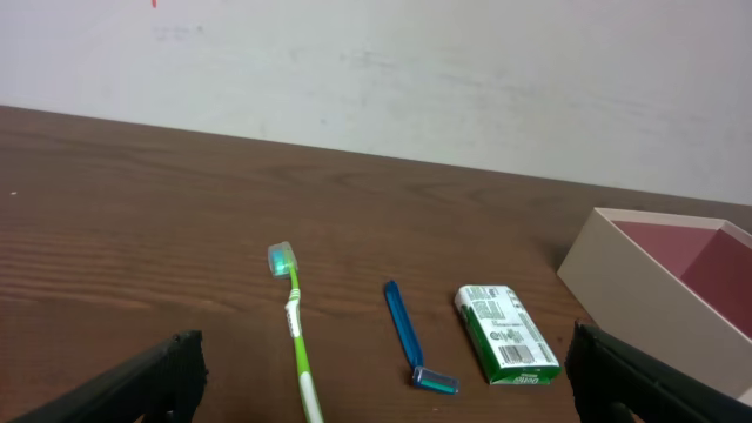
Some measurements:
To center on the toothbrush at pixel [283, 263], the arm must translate left.
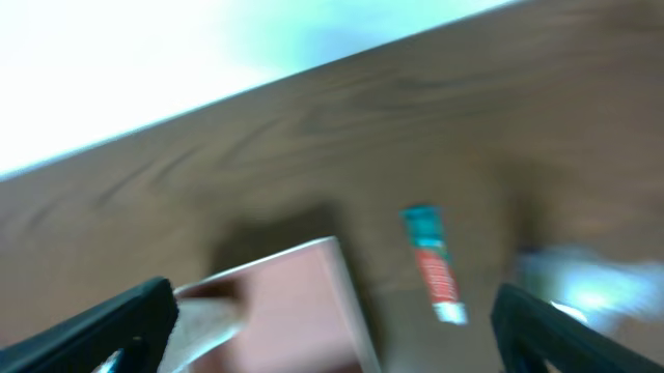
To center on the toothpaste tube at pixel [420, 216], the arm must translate right.
